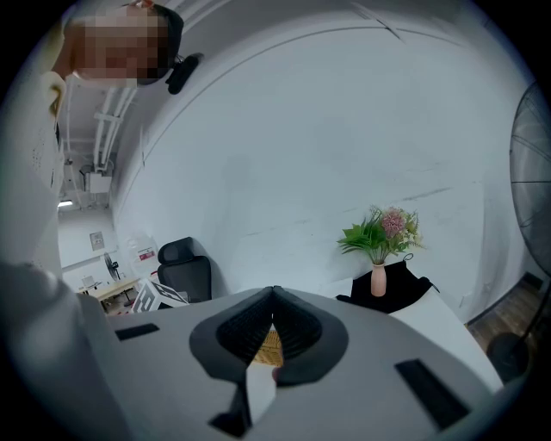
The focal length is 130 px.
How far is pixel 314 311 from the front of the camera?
0.210 feet

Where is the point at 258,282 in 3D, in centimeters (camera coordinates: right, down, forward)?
(-9.0, 33.5, 67.1)

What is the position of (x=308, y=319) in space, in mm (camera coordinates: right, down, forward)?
(19, 55, 61)

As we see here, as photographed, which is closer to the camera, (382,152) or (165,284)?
(382,152)

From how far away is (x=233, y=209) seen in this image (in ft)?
2.174

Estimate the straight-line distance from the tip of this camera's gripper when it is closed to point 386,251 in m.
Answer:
0.437

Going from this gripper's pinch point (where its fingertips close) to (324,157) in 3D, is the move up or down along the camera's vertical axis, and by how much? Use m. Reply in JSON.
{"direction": "up", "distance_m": 0.315}

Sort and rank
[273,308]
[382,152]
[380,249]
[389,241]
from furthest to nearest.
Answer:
[382,152]
[380,249]
[389,241]
[273,308]

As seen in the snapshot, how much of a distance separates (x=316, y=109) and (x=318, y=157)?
22.9 centimetres

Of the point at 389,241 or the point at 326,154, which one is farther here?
the point at 326,154

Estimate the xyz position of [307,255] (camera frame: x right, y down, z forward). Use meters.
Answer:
(0.144, 0.149, 0.556)

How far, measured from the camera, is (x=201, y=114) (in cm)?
67.2

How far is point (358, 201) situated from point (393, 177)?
0.579 feet

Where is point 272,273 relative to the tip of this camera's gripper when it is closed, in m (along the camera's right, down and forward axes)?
(-0.006, 0.209, 0.524)

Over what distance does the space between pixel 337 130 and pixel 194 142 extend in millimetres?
865

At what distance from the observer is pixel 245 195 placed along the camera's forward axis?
626mm

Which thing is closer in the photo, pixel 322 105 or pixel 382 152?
pixel 382 152

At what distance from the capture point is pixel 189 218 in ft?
2.654

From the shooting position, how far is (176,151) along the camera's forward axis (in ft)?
2.631

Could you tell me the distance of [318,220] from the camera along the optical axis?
0.522m

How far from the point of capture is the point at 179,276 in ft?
2.502

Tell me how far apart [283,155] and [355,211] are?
1.248 feet

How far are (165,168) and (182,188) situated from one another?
35.2 cm

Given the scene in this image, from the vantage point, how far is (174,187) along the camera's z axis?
0.846 m

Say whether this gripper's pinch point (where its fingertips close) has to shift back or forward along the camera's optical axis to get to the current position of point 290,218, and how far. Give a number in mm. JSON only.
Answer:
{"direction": "forward", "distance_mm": 455}

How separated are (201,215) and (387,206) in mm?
976

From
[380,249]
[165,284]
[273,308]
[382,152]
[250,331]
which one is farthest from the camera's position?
[165,284]
